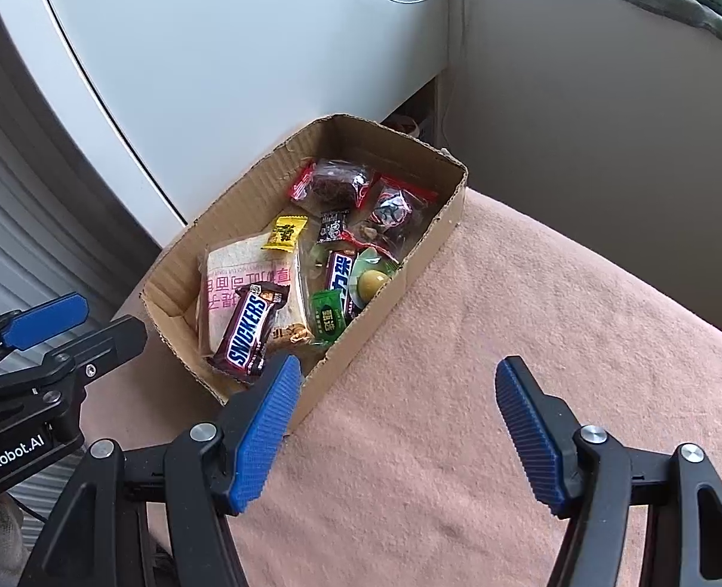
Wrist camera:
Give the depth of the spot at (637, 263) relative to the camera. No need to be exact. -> 0.73 m
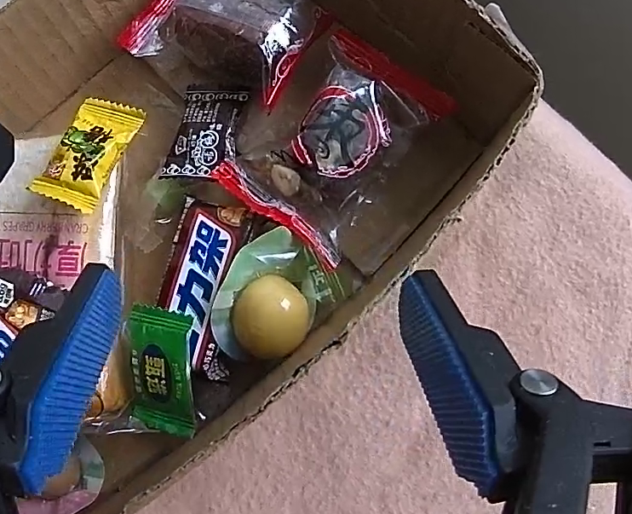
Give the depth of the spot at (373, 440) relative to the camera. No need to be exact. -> 0.20 m
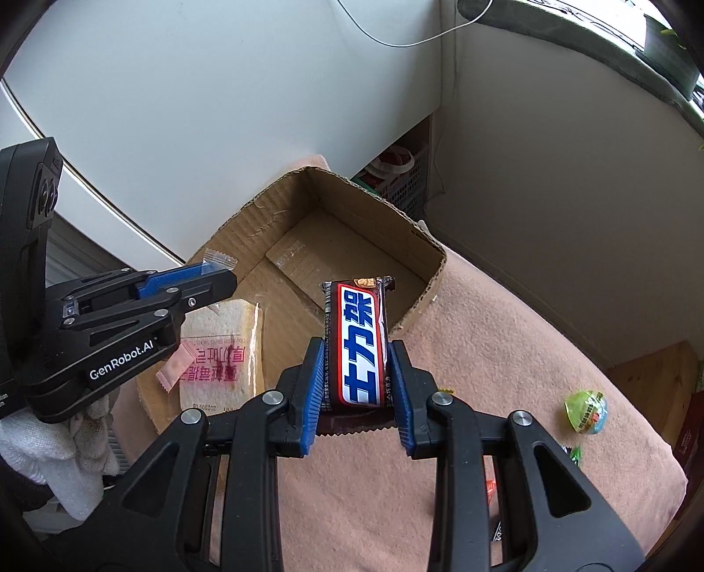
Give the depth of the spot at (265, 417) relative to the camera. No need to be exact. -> 0.07 m
